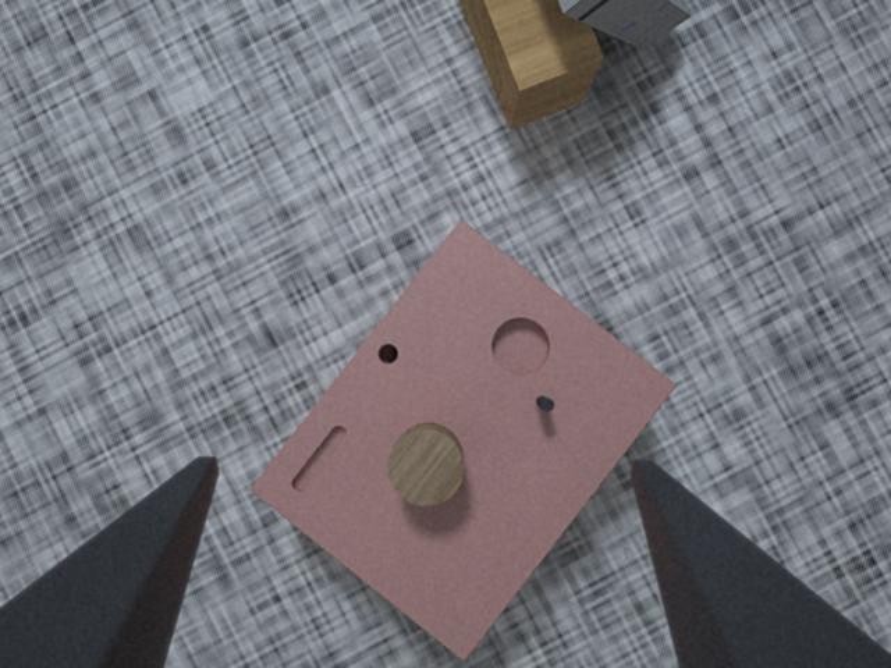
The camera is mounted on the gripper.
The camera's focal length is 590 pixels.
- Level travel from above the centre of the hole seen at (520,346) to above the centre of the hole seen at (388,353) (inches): 1.9
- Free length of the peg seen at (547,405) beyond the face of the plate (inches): 0.6
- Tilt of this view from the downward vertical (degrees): 2
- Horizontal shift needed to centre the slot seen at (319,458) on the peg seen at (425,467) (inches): 1.6
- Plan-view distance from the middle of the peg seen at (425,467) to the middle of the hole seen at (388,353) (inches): 1.6
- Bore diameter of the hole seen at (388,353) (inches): 0.3
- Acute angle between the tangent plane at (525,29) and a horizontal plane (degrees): 0
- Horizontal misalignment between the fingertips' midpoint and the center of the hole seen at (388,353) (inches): 1.2
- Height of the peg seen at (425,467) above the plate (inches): 0.8
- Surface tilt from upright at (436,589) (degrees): 90
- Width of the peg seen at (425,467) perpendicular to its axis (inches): 1.0
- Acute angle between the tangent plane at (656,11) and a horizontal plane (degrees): 90
